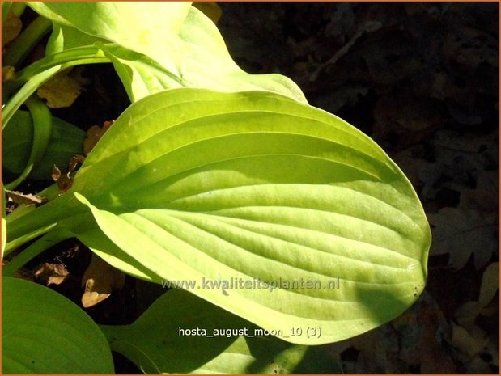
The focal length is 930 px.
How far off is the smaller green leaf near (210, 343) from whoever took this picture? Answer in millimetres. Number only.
520

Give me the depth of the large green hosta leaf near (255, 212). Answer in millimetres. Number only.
480

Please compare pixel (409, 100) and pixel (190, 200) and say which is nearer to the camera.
pixel (190, 200)

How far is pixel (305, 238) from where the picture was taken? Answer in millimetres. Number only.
477

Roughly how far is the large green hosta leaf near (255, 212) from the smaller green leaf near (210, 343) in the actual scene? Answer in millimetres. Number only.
88

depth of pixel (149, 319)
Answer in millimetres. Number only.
528

